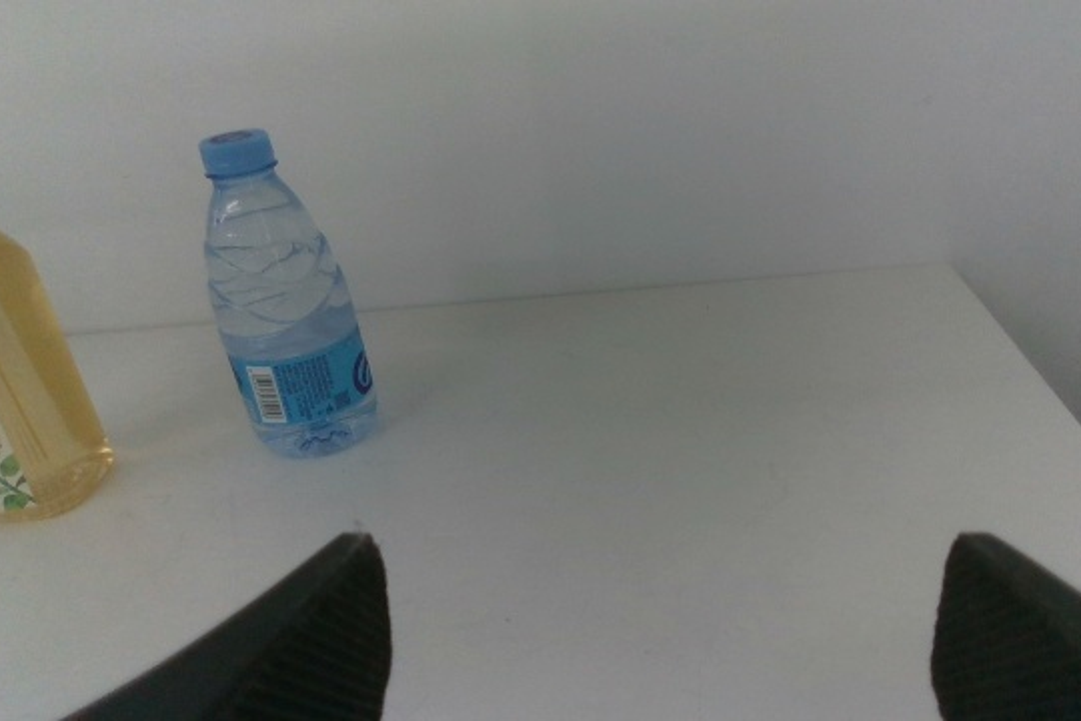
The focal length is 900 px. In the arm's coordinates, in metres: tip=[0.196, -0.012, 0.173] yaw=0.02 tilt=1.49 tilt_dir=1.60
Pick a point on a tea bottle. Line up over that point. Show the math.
Tea bottle: pixel (27, 391)
Spot straight below the gripper: below the image
Gap right in the image ≈ -0.295 m
Gap up in the image ≈ 0.290 m
Image right, in the arm's axes = (cos(yaw), sin(yaw)) = (cos(0.02), sin(0.02)) = (1.000, 0.020)
Image up, in the arm's axes = (-sin(yaw), cos(yaw)) = (-0.020, 1.000)
Move = gap right · image right + gap up · image up = -0.295 · (1.000, 0.020) + 0.290 · (-0.020, 1.000) = (-0.301, 0.284) m
Goal = tip + move = (0.196, -0.012) + (-0.301, 0.284) = (-0.105, 0.272) m
Length of the move = √((-0.301)² + 0.284²) = 0.414 m
Lined up to begin with (within 0.02 m)? 0.414 ≥ 0.02, so no
